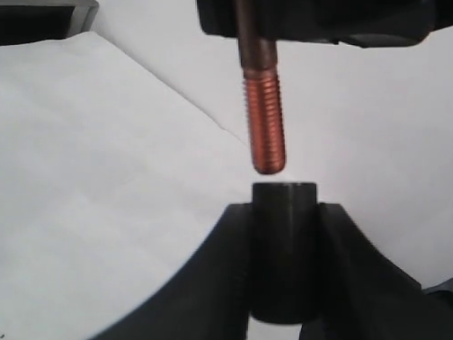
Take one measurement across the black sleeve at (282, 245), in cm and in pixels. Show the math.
Real size ≈ 3.2 cm
Edges: (281, 324), (284, 183)
Apparent size = √((284 - 281)² + (324 - 183)²) = 141 px
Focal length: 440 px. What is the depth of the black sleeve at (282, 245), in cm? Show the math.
Depth = focal length × real size / apparent size = 440 × 3.2 / 141 = 10.0 cm
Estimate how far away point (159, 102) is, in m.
0.79
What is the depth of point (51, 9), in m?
0.77
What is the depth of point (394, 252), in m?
0.83
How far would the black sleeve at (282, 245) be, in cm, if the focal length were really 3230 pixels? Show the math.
Depth = focal length × real size / apparent size = 3230 × 3.2 / 141 = 73.3 cm
